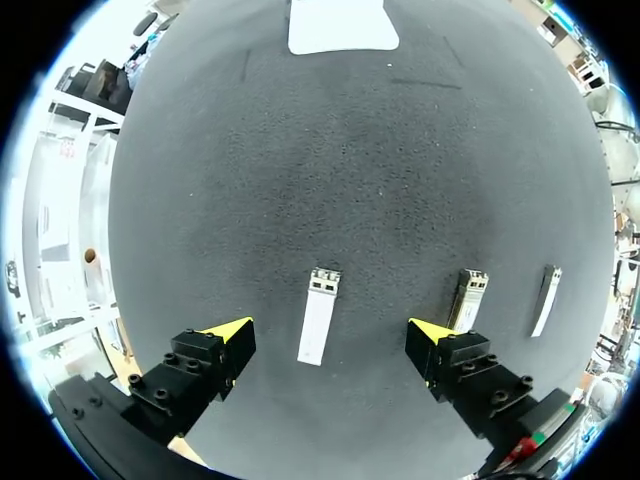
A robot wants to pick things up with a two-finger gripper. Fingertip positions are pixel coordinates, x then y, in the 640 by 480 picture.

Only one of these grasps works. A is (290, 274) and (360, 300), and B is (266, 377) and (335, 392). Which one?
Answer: A

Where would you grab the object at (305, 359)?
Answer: [[285, 312], [350, 326]]

